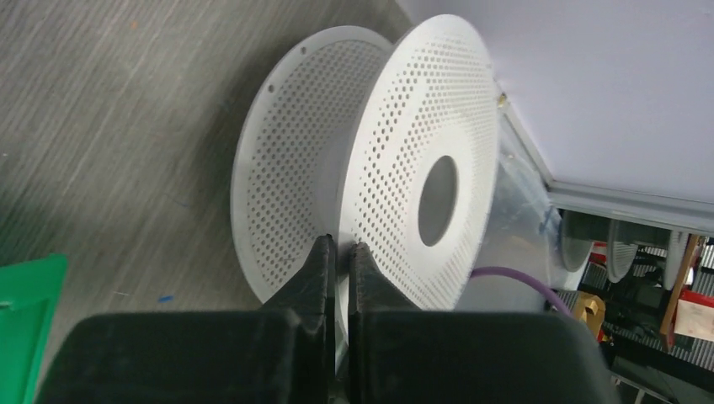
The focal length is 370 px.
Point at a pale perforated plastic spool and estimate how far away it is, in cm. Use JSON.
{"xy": [308, 101], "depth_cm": 19.4}
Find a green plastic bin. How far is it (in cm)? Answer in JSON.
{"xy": [30, 279], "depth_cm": 13.1}
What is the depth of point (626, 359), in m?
2.27
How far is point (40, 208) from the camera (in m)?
0.16
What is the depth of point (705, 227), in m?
0.42
